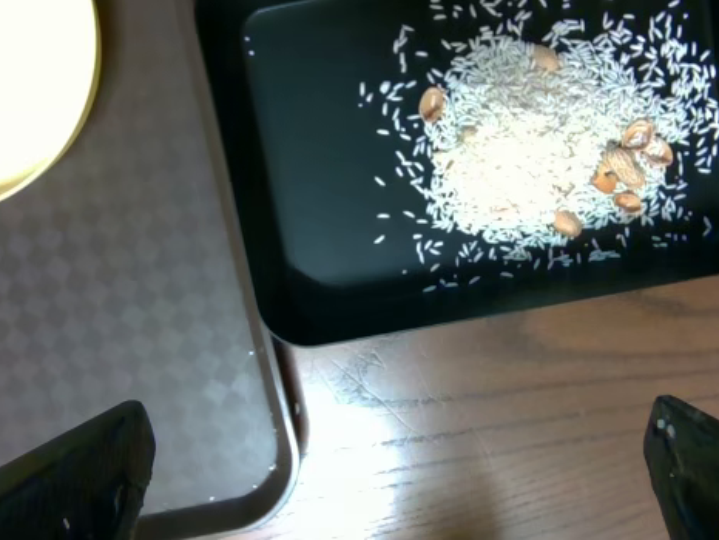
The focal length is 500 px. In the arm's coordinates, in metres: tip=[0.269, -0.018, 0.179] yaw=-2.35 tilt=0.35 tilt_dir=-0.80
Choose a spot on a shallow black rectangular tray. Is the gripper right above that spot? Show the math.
Shallow black rectangular tray: at (295, 39)
Going straight down, the gripper lands at: (388, 295)
Offset right in the picture: about -0.050 m
Offset up in the picture: about 0.139 m
Picture right, in the arm's axes = (cos(yaw), sin(yaw)) = (cos(-2.35), sin(-2.35)) = (-0.703, -0.711)
Picture up, in the arm's axes = (-sin(yaw), cos(yaw)) = (0.711, -0.703)
Move = offset right * picture right + offset up * picture up = -0.050 * (-0.703, -0.711) + 0.139 * (0.711, -0.703) = (0.134, -0.062) m
Target = tip + move = (0.269, -0.018) + (0.134, -0.062) = (0.403, -0.080) m
Length of the move = sqrt(0.134^2 + (-0.062)^2) = 0.148 m
Lined up (within 0.02 m)? 0.148 >= 0.02, so no
